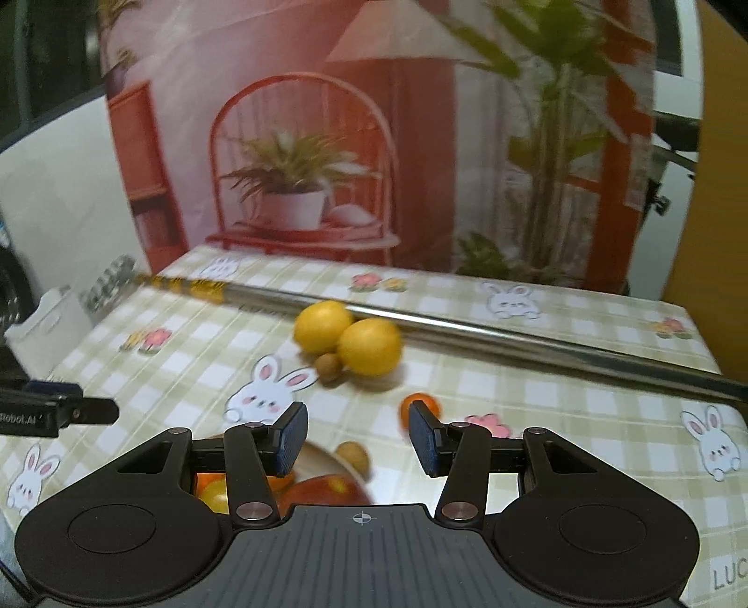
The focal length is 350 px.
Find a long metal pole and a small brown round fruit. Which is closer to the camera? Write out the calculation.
Long metal pole: at (603, 364), depth ≈ 29.1 cm
Small brown round fruit: at (351, 452), depth ≈ 24.9 cm
Compare the depths: 24.9 < 29.1
Answer: small brown round fruit
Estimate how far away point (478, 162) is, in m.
0.55
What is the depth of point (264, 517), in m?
0.05
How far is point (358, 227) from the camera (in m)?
0.69
